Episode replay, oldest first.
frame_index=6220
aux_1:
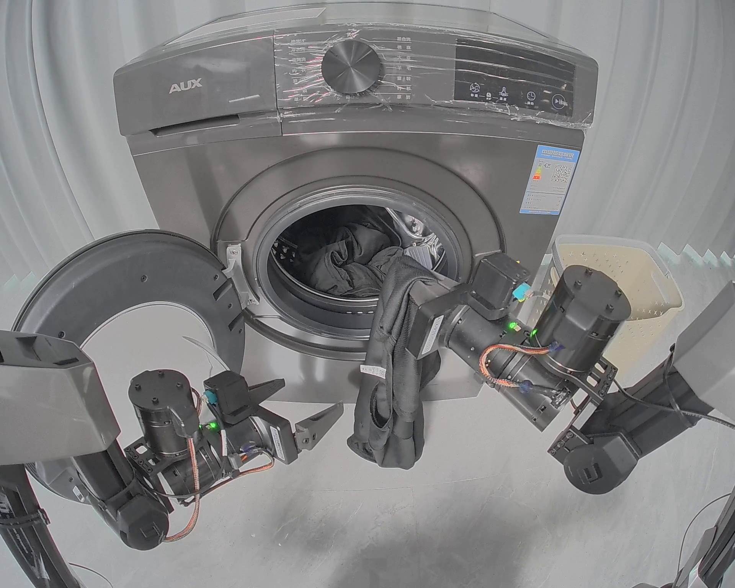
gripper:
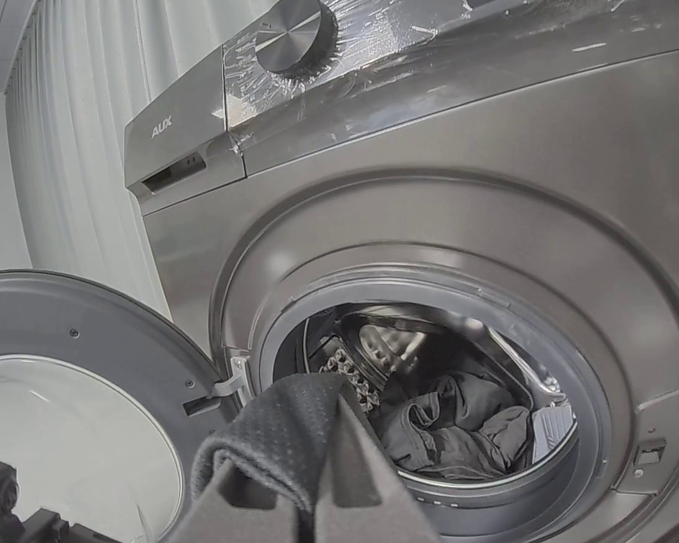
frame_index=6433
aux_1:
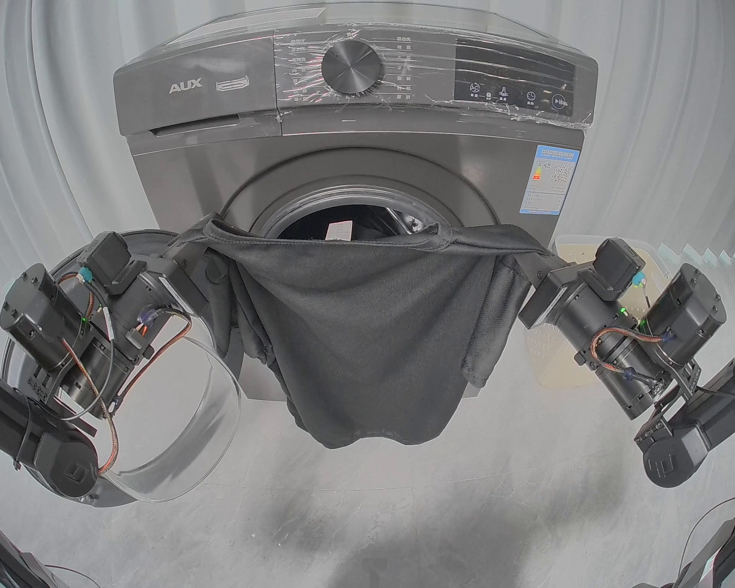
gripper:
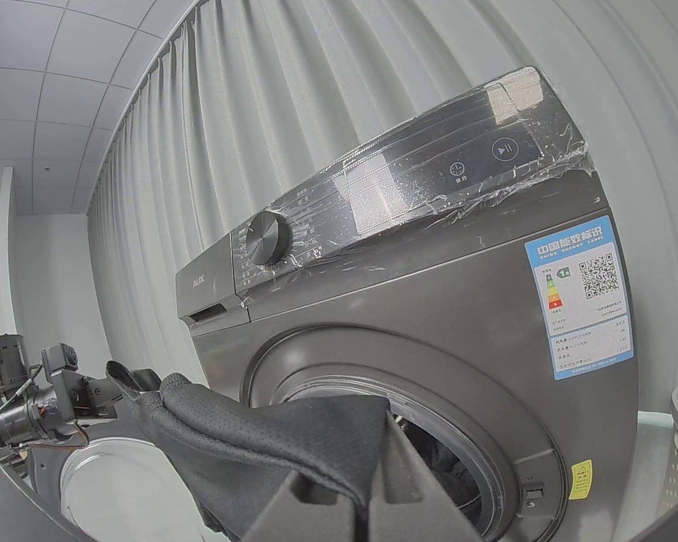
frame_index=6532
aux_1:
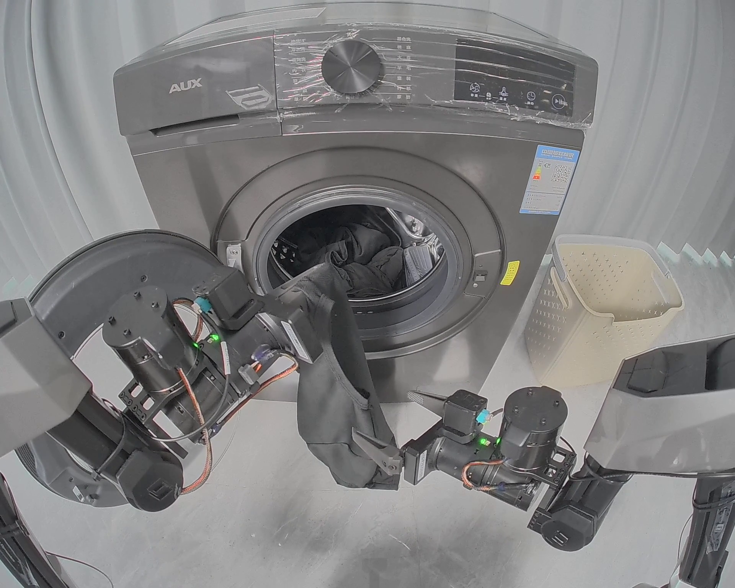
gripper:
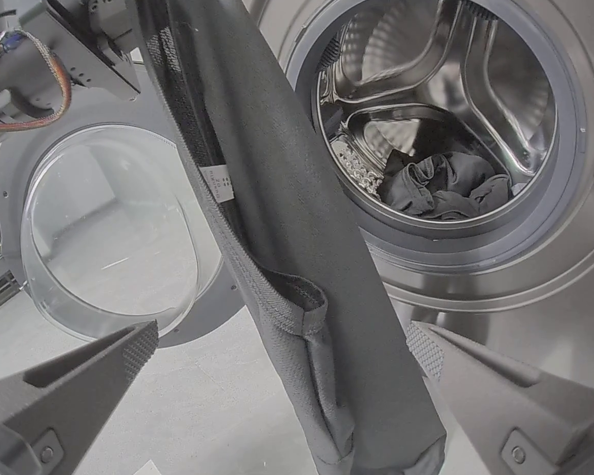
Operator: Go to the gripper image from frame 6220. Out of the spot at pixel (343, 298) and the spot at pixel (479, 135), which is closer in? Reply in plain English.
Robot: The spot at pixel (479, 135), by the look of it.
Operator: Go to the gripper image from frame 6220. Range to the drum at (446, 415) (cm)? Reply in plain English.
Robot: 47.6 cm.
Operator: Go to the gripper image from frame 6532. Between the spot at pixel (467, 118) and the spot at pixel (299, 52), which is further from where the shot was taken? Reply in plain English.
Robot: The spot at pixel (467, 118).
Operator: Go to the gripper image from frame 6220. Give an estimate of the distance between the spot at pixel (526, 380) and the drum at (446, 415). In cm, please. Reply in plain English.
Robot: Straight line: 14.5 cm.
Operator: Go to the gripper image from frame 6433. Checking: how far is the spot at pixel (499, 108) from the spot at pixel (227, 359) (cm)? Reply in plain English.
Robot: About 45.2 cm.
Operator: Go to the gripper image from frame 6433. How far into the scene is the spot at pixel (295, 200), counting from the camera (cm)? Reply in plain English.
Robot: Around 26.6 cm.
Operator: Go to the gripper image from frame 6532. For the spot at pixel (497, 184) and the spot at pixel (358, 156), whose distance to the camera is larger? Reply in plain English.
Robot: The spot at pixel (358, 156) is farther.
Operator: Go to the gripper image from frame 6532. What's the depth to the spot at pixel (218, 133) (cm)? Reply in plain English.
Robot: About 12.0 cm from the camera.
